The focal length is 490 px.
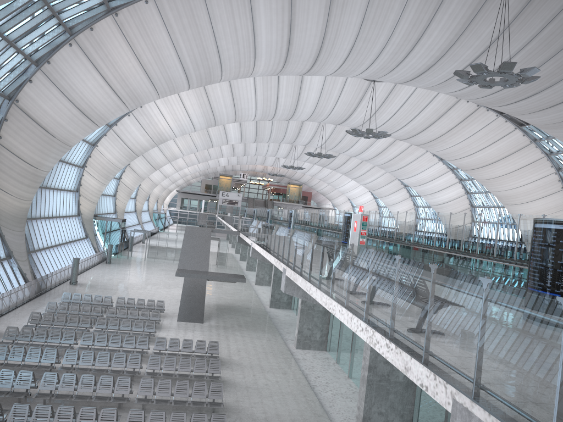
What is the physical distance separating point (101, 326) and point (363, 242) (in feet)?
41.7

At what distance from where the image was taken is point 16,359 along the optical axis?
1658cm

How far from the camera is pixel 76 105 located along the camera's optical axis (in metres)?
27.0

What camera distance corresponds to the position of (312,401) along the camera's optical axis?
17.2 metres

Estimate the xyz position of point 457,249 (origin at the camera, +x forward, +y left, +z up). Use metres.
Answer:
(16.79, -6.05, -1.33)

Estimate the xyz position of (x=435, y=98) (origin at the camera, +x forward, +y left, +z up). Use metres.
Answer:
(44.93, -14.16, 10.41)

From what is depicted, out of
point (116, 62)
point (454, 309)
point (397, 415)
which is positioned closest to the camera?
point (454, 309)

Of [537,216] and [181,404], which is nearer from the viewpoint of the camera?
[537,216]

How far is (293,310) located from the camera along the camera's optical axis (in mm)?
33551

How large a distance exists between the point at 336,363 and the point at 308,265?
12.9 metres

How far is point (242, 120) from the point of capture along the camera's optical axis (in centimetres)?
5007

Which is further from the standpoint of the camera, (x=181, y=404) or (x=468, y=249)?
(x=468, y=249)

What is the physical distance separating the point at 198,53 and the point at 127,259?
29500 mm

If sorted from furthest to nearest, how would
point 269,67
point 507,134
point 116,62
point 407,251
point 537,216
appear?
point 507,134 → point 269,67 → point 116,62 → point 407,251 → point 537,216

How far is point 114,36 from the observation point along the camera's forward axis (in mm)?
24593

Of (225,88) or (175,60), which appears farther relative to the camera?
(225,88)

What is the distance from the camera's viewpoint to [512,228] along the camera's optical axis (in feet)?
45.6

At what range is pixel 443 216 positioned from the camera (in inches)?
709

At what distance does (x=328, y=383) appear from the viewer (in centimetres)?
1951

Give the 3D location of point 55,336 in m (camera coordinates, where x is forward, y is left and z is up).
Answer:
(19.46, 9.03, -5.01)

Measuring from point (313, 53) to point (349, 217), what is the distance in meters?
13.7

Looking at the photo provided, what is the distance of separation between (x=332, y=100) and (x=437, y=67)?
620 inches

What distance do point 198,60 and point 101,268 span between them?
2287 cm
